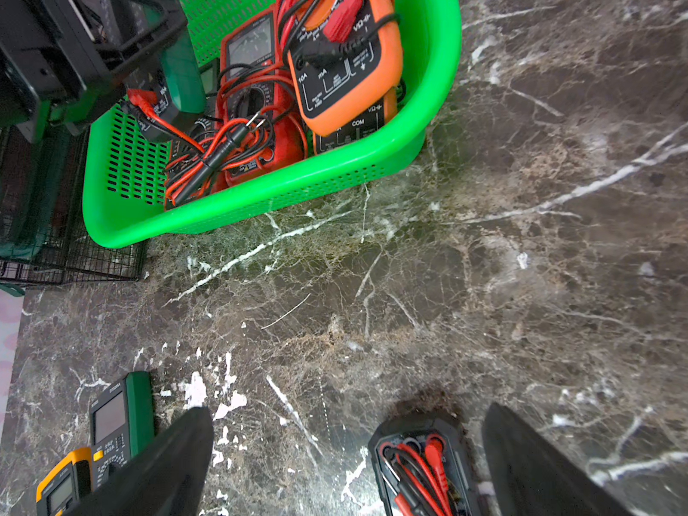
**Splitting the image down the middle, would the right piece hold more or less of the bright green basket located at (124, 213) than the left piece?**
less

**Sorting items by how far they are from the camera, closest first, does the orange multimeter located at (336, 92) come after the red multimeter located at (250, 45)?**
no

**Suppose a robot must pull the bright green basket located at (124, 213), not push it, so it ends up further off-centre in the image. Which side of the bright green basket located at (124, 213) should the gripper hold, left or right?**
left

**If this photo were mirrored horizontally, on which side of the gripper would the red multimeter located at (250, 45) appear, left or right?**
right

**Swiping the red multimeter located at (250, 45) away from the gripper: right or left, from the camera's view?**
left

